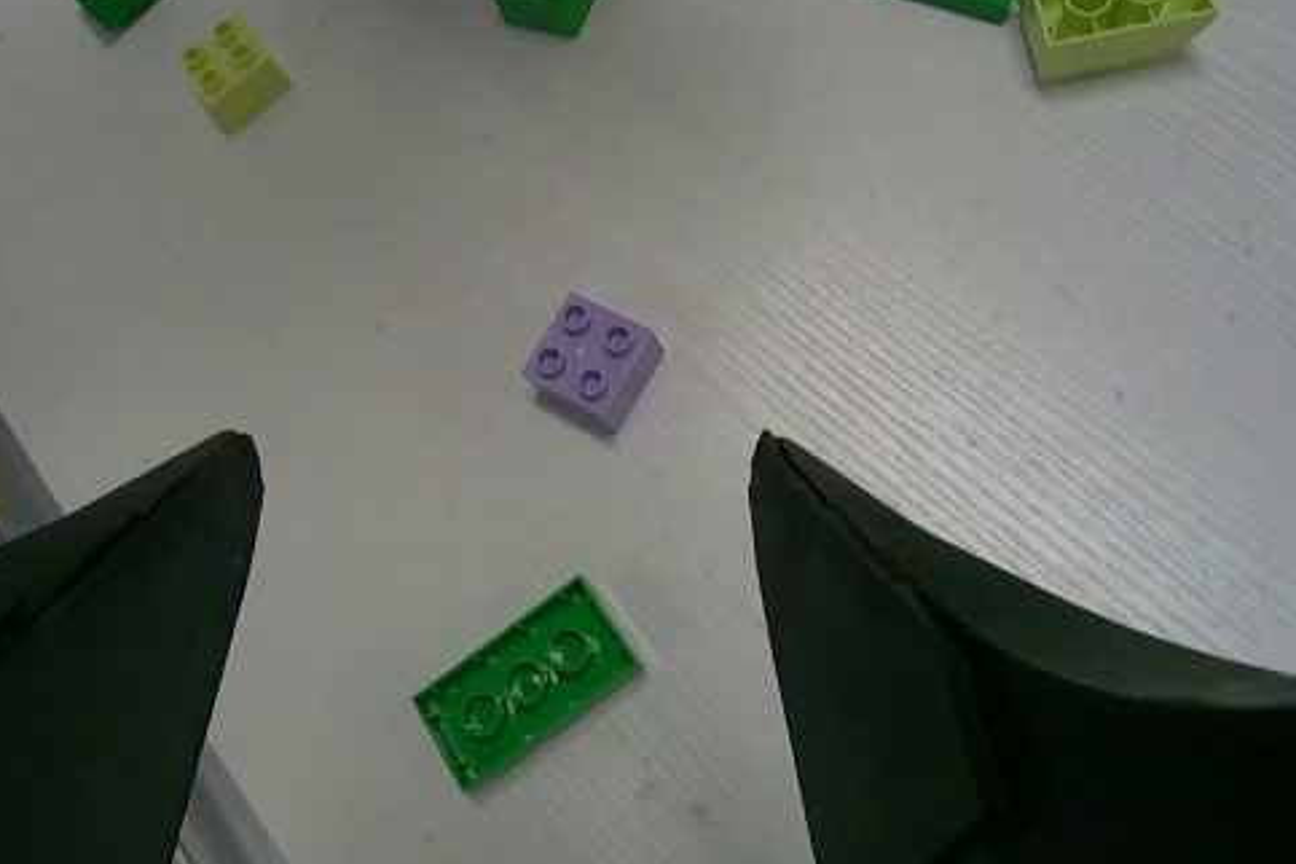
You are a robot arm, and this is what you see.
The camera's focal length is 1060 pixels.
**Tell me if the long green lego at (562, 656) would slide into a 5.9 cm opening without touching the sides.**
yes

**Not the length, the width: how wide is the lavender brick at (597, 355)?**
3.5 cm

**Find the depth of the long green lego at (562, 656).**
31.2 cm

